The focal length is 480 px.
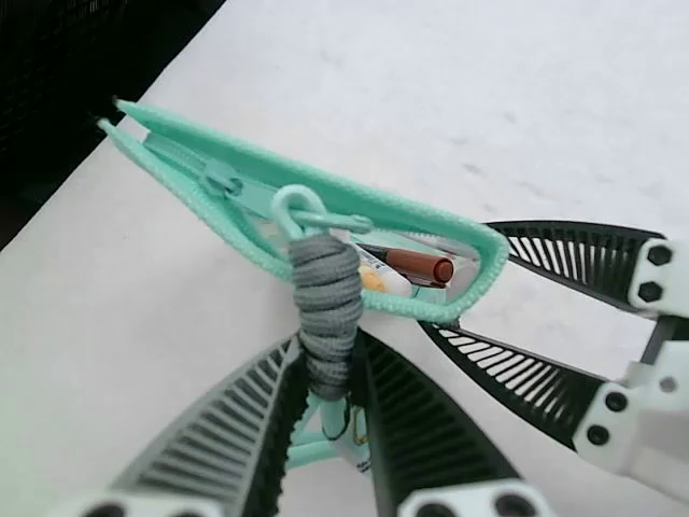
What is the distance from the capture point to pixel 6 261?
0.422 metres

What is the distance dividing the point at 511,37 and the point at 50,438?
46.3cm

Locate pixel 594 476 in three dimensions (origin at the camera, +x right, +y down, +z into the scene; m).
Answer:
(0.147, 0.127, 0.286)

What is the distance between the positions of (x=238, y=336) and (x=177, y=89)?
224 millimetres

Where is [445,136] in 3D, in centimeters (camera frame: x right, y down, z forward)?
(7.4, -9.1, 35.8)

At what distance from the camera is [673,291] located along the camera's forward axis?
0.462ft

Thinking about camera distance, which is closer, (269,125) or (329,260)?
(329,260)

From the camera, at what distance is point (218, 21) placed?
430 mm

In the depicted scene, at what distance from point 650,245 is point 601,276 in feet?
0.061

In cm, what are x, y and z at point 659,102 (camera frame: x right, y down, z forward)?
(21.2, -10.6, 32.8)

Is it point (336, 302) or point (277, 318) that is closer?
point (336, 302)

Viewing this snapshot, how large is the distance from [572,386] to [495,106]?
259 millimetres

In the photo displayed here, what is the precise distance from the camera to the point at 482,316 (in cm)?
32.2

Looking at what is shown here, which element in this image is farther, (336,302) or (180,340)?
(180,340)

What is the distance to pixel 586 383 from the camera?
0.145 metres

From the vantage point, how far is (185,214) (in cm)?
39.3

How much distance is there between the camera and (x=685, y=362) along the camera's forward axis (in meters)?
0.125

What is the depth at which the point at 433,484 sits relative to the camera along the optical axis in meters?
0.080

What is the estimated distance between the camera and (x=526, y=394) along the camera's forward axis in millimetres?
154

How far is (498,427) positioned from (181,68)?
0.382 meters

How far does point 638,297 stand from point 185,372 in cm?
30.5
